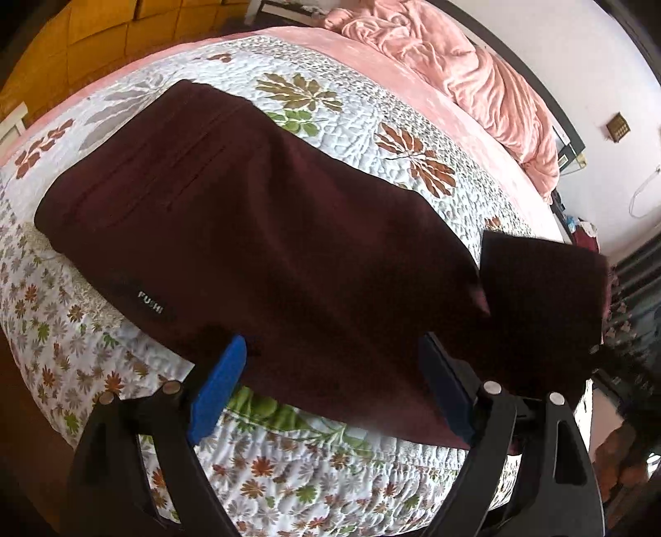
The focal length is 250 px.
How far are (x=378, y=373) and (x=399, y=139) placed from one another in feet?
1.175

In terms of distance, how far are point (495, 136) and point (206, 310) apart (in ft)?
4.760

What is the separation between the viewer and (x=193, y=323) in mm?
116

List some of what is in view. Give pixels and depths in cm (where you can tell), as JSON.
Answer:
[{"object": "quilt", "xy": [372, 136], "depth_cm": 32.4}, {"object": "crumpled pink blanket", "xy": [475, 70]}, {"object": "pants", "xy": [541, 298]}]

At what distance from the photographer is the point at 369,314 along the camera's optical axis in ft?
0.563

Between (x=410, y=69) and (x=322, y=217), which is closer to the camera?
(x=322, y=217)

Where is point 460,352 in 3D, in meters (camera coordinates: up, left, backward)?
(-0.069, -0.110, -0.190)

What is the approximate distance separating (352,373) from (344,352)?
0.014 meters

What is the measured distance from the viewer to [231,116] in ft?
0.568

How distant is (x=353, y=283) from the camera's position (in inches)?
6.95

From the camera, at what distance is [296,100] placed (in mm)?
288

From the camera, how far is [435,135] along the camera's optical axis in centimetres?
45.6

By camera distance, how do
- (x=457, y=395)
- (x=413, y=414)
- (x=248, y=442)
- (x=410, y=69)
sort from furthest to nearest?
(x=410, y=69) → (x=413, y=414) → (x=248, y=442) → (x=457, y=395)

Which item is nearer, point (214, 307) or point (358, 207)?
point (214, 307)

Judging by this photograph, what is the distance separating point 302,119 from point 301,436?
0.321 meters

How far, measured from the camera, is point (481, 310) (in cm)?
21.7

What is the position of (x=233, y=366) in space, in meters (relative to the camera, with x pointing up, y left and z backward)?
(-0.039, 0.041, -0.095)

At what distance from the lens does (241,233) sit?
0.148 m
